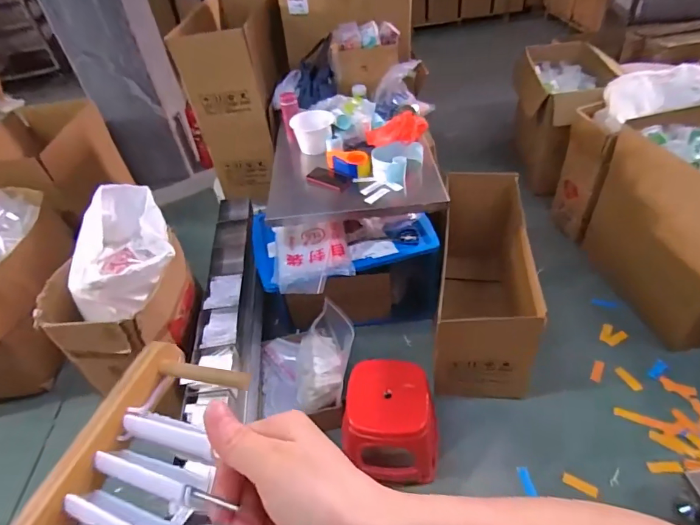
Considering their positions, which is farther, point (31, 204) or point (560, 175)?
point (560, 175)

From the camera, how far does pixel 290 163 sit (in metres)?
1.690

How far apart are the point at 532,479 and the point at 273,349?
93.0 centimetres

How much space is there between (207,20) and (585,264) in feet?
6.896

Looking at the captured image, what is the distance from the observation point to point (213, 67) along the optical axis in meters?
1.636

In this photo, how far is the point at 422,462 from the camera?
123.6cm

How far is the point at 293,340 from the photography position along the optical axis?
5.256 ft

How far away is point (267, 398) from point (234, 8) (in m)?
1.782

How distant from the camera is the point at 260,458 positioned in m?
0.227

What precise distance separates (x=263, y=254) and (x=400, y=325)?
2.045ft

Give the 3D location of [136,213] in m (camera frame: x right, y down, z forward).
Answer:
(-0.753, -0.171, 1.454)

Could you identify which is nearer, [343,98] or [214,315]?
[214,315]

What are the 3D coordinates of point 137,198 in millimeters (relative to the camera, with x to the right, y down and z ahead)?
(-750, -225, 1457)

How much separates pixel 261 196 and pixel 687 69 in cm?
178.2

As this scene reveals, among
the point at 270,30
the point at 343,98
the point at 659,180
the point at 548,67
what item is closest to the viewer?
the point at 659,180

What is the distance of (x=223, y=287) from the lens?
1.441 m

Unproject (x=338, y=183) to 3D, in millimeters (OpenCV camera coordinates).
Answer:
(-43, -295, 1559)

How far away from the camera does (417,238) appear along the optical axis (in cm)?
146.8

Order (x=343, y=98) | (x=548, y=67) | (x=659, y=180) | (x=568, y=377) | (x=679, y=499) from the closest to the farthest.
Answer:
(x=679, y=499) → (x=659, y=180) → (x=568, y=377) → (x=343, y=98) → (x=548, y=67)

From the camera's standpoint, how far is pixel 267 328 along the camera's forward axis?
1702 mm

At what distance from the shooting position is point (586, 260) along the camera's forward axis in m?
1.956

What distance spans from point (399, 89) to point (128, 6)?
140.2 cm

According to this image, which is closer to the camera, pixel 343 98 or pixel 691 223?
pixel 691 223
